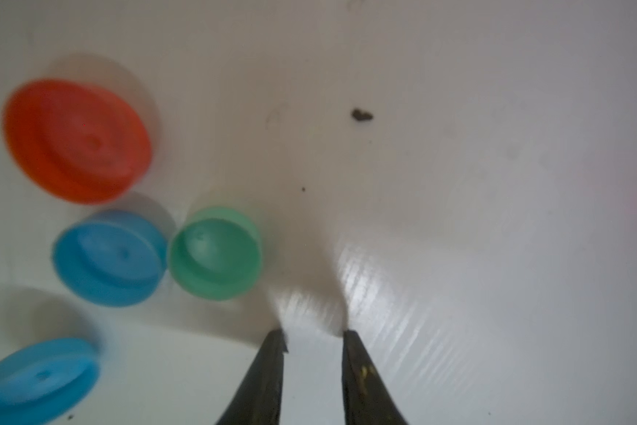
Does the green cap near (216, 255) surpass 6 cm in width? no
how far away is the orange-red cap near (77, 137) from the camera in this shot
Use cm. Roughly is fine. about 6 cm
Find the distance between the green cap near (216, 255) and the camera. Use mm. about 74 mm
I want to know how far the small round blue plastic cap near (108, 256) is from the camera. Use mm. about 69 mm
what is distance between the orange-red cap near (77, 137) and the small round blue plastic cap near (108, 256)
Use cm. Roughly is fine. about 3 cm
